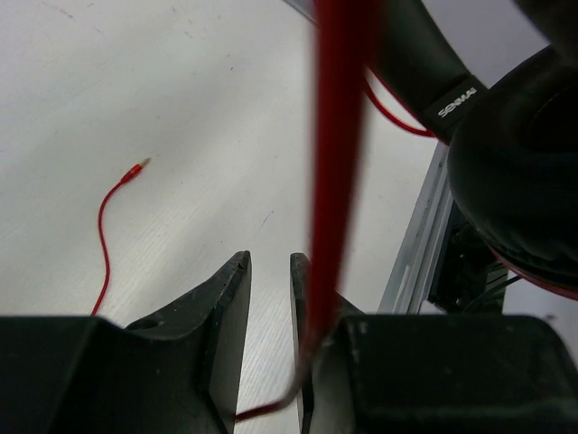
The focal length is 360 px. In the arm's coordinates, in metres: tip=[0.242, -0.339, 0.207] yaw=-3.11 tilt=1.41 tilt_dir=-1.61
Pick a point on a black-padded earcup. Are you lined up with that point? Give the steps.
Black-padded earcup: at (524, 181)
Spot straight below the gripper: (193, 339)
Error right in the image: about 0.019 m
Error up in the image: about -0.017 m (measured in the arm's xy plane; from this camera angle, the point appears above the landing spot)
Image right, in the arm's axes = (cos(yaw), sin(yaw)) = (cos(-3.11), sin(-3.11)) = (-1.000, -0.032)
Image up, in the arm's axes = (-sin(yaw), cos(yaw)) = (0.032, -1.000)
Move = error right * image right + error up * image up = 0.019 * (-1.000, -0.032) + (-0.017) * (0.032, -1.000) = (-0.020, 0.016) m
Goal = tip + move = (0.242, -0.339) + (-0.020, 0.016) = (0.222, -0.323) m
Distance to move = sqrt((-0.020)^2 + 0.016^2) = 0.026 m
Lined up (within 0.02 m)? 0.026 >= 0.02, so no
